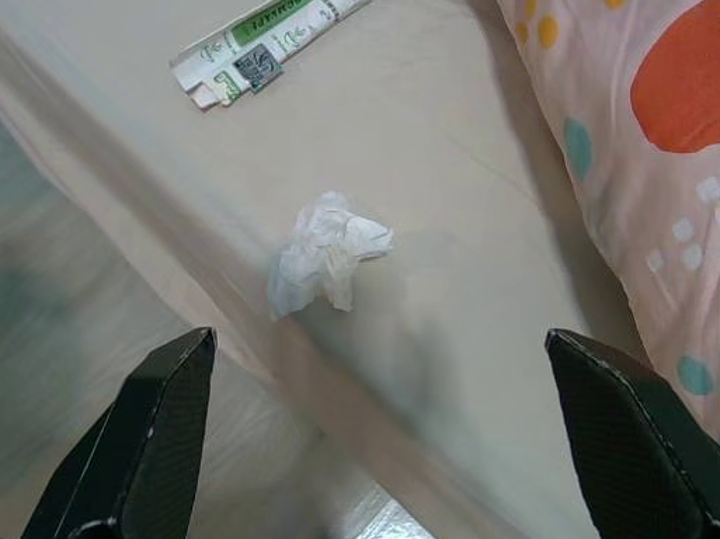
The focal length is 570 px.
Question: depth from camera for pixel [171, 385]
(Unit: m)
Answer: 0.084

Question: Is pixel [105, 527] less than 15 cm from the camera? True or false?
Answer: True.

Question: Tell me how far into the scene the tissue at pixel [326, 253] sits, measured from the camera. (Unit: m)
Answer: 0.306

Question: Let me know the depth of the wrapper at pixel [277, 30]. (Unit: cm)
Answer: 37.3

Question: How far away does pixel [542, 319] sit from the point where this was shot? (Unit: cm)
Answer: 31.3

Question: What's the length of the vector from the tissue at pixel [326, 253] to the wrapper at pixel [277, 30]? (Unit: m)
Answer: 0.166

